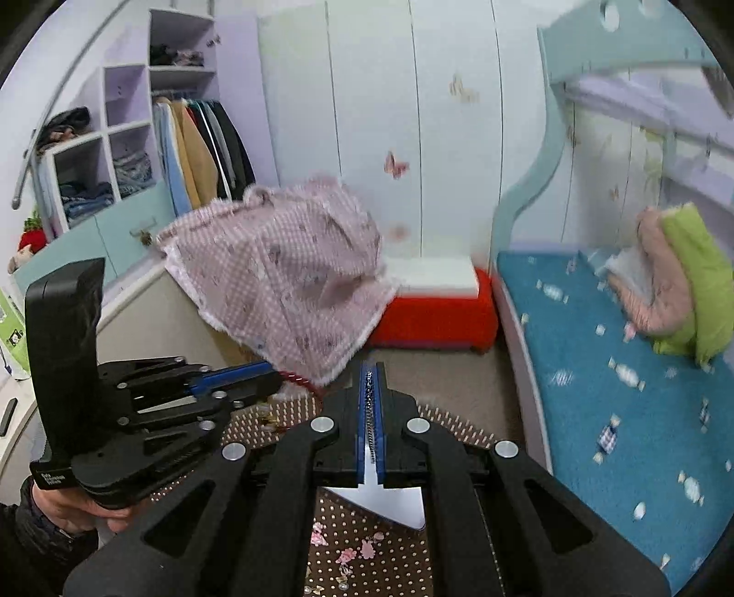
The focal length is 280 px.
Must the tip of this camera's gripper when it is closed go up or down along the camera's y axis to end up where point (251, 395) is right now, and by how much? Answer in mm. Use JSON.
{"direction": "down", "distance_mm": 20}

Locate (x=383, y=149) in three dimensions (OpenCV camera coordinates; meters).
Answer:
(0.080, -0.716, 1.226)

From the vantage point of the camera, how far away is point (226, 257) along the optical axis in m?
0.787

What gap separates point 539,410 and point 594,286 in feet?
2.594

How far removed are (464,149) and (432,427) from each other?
54.17 inches

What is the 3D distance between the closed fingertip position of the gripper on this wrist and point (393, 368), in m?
1.290

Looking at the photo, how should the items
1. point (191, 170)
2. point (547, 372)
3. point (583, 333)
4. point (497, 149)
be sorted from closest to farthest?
point (547, 372)
point (583, 333)
point (191, 170)
point (497, 149)

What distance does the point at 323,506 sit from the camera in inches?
10.83

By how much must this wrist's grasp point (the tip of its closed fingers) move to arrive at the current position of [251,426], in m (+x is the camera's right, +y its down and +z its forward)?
(-0.178, 0.159, 0.247)

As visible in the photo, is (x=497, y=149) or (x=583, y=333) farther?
(x=497, y=149)

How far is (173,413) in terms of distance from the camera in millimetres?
106

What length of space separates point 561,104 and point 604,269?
0.829 metres

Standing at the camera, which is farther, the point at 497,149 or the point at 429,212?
the point at 429,212

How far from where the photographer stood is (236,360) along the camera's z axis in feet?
3.766

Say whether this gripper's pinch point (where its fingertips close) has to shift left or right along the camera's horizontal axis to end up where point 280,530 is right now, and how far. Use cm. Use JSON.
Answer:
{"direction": "left", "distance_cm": 1.8}

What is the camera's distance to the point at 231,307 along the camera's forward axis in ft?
2.903

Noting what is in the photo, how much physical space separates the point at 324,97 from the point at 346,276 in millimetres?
894

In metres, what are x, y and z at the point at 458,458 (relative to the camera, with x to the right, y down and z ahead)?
(0.024, 0.041, 0.062)

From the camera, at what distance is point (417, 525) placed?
0.648 feet

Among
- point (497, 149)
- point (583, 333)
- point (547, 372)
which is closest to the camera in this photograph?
point (547, 372)

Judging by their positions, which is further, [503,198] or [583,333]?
[503,198]

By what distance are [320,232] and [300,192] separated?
25.7cm

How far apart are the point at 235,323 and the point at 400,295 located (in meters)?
0.722

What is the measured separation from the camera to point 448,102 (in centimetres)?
103.2

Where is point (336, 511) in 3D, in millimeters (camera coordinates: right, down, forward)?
(-37, 255, 269)

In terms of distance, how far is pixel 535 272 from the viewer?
1173 mm

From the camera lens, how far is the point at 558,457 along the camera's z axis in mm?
497
